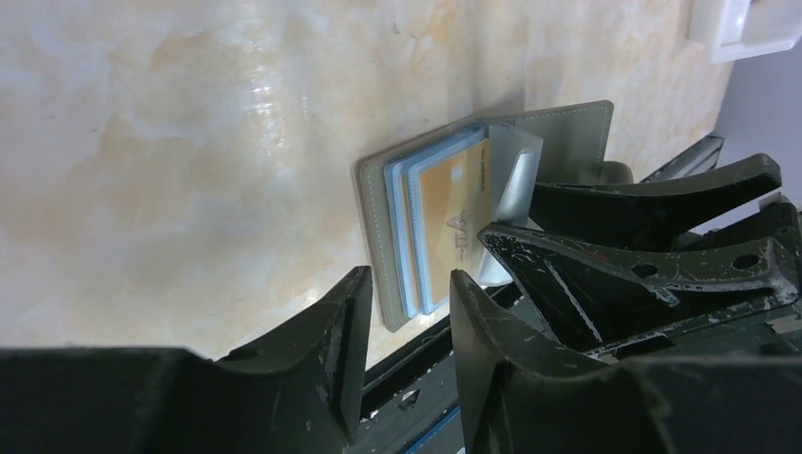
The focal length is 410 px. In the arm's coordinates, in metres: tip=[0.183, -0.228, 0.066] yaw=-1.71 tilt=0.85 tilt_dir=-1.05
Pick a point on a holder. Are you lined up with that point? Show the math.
Holder: at (515, 175)
Where the gripper would land if lowered vertically: (327, 235)
Gap right in the picture ≈ 0.082 m
Gap up in the picture ≈ 0.023 m
Picture right, in the arm's axes = (cos(yaw), sin(yaw)) = (cos(-1.71), sin(-1.71)) = (-0.139, -0.990)
Picture up, in the arm's axes = (-sin(yaw), cos(yaw)) = (0.990, -0.139)
Move = gap right × picture right + gap up × picture up = 0.082 × (-0.139, -0.990) + 0.023 × (0.990, -0.139) = (0.011, -0.084) m
Target = tip + move = (0.183, -0.228) + (0.011, -0.084) = (0.194, -0.312) m
Length of the move = √(0.011² + (-0.084)²) = 0.085 m
Lined up (within 0.02 m)? 0.085 ≥ 0.02, so no
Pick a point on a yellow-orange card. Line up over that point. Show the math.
Yellow-orange card: at (454, 213)
Where the gripper would land if lowered vertically: (327, 235)
Gap right in the picture ≈ 0.070 m
Gap up in the picture ≈ -0.002 m
Picture right, in the arm's axes = (cos(yaw), sin(yaw)) = (cos(-1.71), sin(-1.71)) = (-0.139, -0.990)
Picture up, in the arm's axes = (-sin(yaw), cos(yaw)) = (0.990, -0.139)
Move = gap right × picture right + gap up × picture up = 0.070 × (-0.139, -0.990) + (-0.002) × (0.990, -0.139) = (-0.012, -0.069) m
Target = tip + move = (0.183, -0.228) + (-0.012, -0.069) = (0.171, -0.297) m
Length of the move = √((-0.012)² + (-0.069)²) = 0.070 m
Lined up before the move (within 0.02 m)? 0.070 ≥ 0.02, so no
